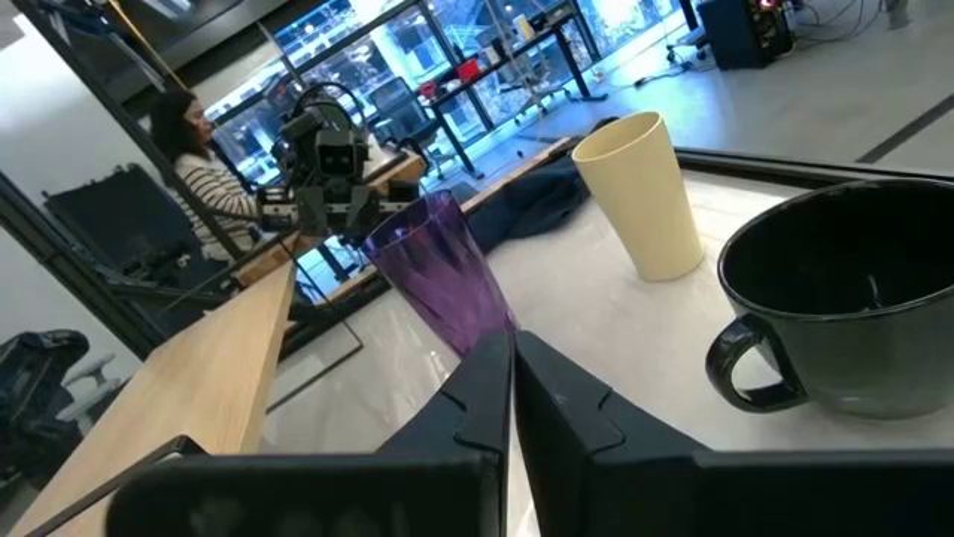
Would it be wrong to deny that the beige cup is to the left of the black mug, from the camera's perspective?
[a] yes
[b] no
a
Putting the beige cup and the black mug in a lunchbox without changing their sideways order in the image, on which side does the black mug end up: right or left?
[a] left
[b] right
b
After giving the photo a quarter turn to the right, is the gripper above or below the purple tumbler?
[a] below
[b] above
a
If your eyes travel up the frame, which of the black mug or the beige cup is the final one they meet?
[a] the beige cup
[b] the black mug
a
